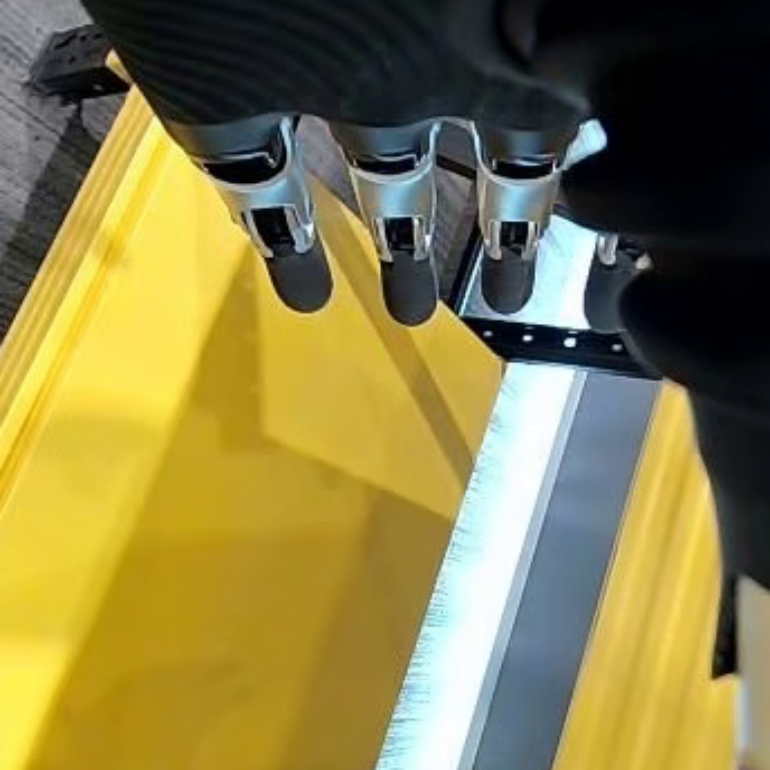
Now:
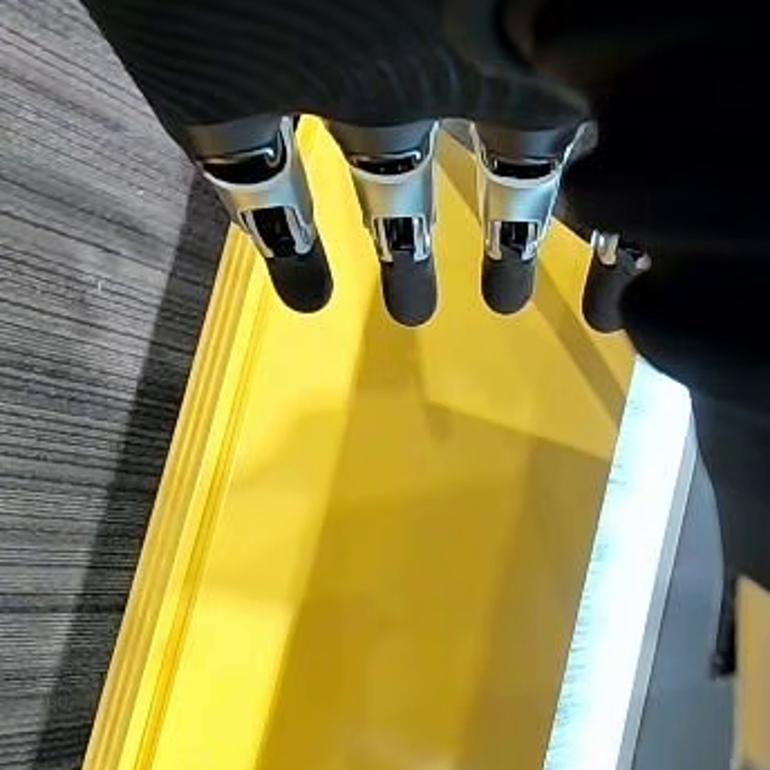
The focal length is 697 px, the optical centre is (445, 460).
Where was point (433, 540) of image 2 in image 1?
[252, 586]
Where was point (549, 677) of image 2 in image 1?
[366, 745]
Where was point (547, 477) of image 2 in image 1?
[386, 534]
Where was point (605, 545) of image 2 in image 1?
[443, 609]
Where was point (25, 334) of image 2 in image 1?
out of view
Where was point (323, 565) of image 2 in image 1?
[117, 601]
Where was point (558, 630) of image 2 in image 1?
[381, 695]
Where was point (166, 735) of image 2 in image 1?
out of view
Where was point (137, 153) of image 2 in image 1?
out of view
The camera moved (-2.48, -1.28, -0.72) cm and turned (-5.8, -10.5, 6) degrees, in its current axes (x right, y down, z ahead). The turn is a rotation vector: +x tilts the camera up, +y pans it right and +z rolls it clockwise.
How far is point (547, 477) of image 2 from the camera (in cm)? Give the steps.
Match in image 1: (386, 534)
Lens distortion: small
With the camera's turn undone = (386, 534) rotated by (5.8, 10.5, -6) degrees = (518, 462)
Parallax in x = 518 − 547 = -29 px
Pixels from centre = 518 − 445 = 73 px
Depth = (focal length × move right − pixels from centre × move ahead) ÷ parallax = (697 × (-2.48) − 73 × (-0.72)) ÷ (-29) = (-1728.56 − (-52.56)) ÷ (-29) = -1676 ÷ (-29) = 57.8 cm
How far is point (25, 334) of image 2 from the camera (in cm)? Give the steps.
Match in image 1: out of view, so can't triangulate
Depth by eye ≈ 47.2 cm
